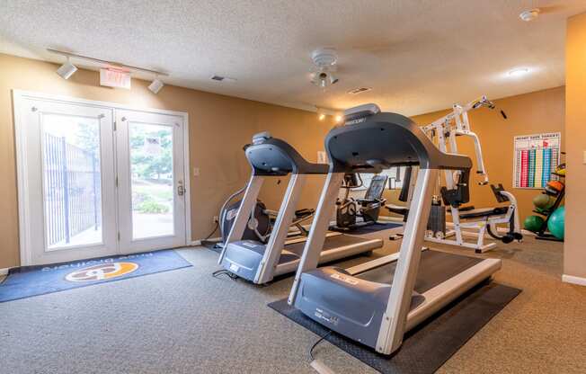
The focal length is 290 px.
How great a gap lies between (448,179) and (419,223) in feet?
9.24

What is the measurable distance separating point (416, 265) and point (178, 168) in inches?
150

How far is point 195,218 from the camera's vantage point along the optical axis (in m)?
4.64

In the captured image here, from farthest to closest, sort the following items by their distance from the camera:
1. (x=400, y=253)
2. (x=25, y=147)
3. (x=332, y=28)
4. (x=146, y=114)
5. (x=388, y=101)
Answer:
(x=388, y=101) > (x=146, y=114) > (x=25, y=147) > (x=332, y=28) > (x=400, y=253)

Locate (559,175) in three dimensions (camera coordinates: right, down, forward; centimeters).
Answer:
(419, -18, 450)

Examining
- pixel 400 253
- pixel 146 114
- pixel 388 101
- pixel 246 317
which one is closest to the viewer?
pixel 400 253

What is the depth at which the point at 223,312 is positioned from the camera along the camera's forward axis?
2.28 metres

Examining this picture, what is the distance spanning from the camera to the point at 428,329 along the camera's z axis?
1.95 meters

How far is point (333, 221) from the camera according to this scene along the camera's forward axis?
21.2 feet

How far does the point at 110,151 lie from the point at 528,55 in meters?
5.49

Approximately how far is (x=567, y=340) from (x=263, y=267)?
2.25 metres

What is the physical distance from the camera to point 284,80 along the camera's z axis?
14.1 feet

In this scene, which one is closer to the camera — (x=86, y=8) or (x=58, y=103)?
(x=86, y=8)

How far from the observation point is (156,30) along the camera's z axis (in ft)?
9.11

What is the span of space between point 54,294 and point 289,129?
4408 mm

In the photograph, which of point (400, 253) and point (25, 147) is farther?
point (25, 147)

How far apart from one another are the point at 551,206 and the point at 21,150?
7.46 metres

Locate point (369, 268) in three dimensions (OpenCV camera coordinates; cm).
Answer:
(71, 75, 264)

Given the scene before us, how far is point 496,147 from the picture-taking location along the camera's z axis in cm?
540

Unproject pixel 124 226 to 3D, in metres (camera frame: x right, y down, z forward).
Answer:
(-2.39, 0.55, 4.05)

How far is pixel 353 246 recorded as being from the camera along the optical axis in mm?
3635

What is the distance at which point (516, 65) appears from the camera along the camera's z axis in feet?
12.4

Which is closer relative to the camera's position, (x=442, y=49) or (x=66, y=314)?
(x=66, y=314)
